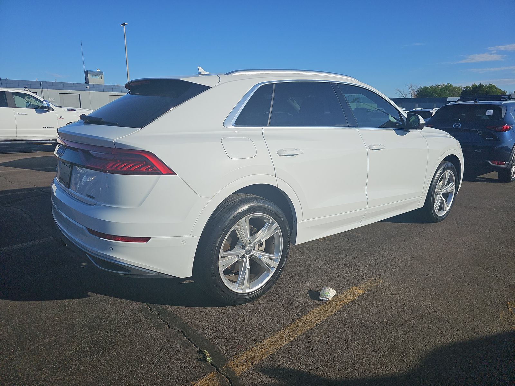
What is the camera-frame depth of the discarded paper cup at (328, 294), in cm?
311.5
